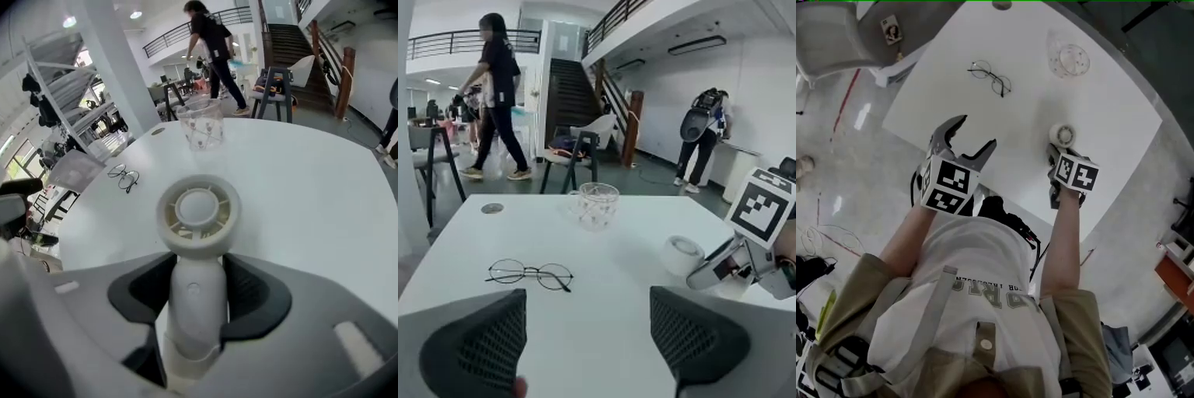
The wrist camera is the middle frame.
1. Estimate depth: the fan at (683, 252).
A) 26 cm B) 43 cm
A)
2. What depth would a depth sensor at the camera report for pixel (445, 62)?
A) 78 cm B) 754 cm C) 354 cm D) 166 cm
C)
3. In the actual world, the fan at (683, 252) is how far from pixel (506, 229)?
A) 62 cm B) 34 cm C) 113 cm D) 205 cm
B)
